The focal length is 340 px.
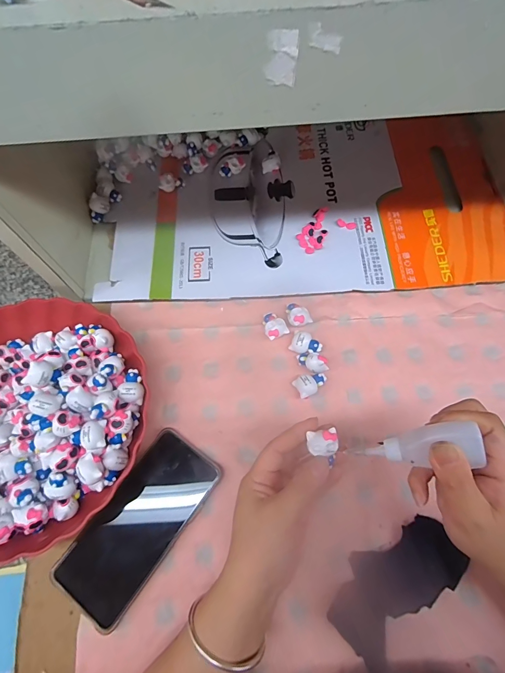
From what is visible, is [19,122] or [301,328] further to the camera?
[301,328]

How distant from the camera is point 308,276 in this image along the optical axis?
415 mm

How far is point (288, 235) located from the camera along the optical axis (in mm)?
439

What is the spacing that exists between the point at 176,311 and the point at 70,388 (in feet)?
0.473

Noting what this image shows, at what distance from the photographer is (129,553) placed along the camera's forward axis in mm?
322

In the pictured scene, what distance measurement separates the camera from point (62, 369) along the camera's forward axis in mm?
352

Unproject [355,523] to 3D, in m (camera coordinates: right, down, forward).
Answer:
(0.098, 0.179, 0.329)

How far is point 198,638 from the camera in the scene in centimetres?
24.8

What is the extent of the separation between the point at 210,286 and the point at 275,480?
231 mm

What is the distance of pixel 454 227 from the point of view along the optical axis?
43.6 centimetres

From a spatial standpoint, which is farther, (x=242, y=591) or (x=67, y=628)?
(x=67, y=628)

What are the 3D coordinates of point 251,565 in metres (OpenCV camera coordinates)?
(-0.001, 0.170, 0.255)

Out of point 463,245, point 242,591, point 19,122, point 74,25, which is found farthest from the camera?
point 463,245

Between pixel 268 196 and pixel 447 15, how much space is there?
30.3 centimetres

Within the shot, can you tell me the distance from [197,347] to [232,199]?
21.1 cm

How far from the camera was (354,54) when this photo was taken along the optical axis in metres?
0.187

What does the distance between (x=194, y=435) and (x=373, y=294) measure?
26.6 centimetres

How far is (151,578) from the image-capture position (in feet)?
1.047

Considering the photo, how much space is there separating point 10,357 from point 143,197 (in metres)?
0.257

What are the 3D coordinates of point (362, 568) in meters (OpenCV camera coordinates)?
(0.101, 0.213, 0.315)

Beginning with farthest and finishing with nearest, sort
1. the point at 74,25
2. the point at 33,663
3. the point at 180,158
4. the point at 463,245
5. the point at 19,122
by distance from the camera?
the point at 180,158 > the point at 463,245 > the point at 33,663 > the point at 19,122 > the point at 74,25

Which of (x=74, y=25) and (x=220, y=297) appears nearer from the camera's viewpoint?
(x=74, y=25)

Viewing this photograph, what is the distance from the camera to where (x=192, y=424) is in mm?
371
